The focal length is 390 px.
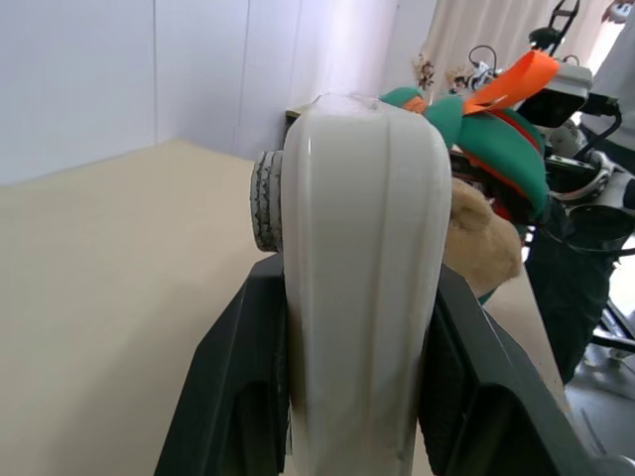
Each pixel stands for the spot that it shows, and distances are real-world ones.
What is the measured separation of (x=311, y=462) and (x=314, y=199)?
51 millimetres

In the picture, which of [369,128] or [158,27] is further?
[158,27]

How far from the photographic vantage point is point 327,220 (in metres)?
0.061

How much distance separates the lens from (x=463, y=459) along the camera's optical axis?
59 mm

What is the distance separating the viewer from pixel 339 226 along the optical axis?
6.1cm

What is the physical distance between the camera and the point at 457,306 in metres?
0.066

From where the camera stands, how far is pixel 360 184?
0.200 ft

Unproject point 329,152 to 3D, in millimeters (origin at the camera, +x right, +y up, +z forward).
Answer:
(2, 14, 62)

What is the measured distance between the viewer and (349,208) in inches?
2.40

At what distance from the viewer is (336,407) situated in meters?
0.069

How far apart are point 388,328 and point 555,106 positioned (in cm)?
29.0

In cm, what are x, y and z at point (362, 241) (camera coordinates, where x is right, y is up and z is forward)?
(0.7, 0.0, 6.1)

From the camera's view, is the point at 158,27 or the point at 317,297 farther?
the point at 158,27

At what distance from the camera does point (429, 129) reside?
65mm

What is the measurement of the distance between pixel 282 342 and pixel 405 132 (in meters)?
0.040

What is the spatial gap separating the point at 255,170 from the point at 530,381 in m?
0.060

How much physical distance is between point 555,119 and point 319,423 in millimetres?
313

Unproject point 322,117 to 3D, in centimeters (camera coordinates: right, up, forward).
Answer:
(0.1, 2.0, 6.5)

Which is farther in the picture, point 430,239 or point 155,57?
point 155,57

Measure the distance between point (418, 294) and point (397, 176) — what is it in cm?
1.9

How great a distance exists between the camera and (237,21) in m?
0.847
